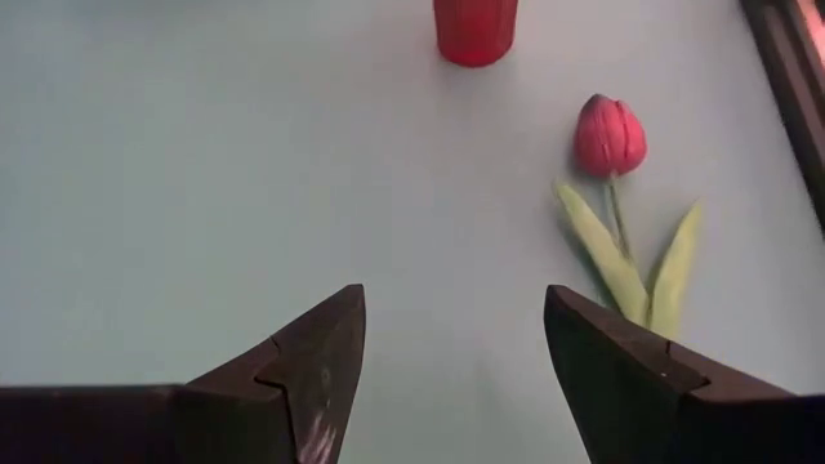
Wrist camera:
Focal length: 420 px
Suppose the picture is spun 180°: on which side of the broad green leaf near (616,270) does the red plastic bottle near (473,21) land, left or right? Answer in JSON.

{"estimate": "right"}

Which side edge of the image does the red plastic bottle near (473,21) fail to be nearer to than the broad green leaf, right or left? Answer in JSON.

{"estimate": "right"}

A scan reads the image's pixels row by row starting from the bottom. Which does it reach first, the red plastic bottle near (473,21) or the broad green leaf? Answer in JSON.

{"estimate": "the broad green leaf"}

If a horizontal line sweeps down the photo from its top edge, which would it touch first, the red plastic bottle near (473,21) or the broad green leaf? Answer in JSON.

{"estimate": "the red plastic bottle"}

